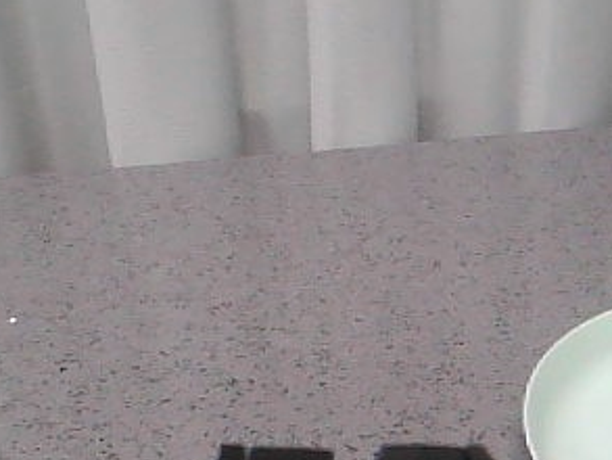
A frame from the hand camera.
(1) Relative to the camera, is the spot at (299,134) nearer than the spot at (180,381)? Return a boolean.
Solution: false
(2) Which is at a greater distance from the camera, the spot at (278,408) or the spot at (151,5)?
Solution: the spot at (151,5)
(3) Along the viewing direction, how far away is the spot at (600,9), in mm?
Solution: 661mm
(4) How far back from the lens is the spot at (163,385), in mm?
Solution: 445mm
(5) depth from camera for the spot at (567,26)
Give it in mm.
Solution: 649mm
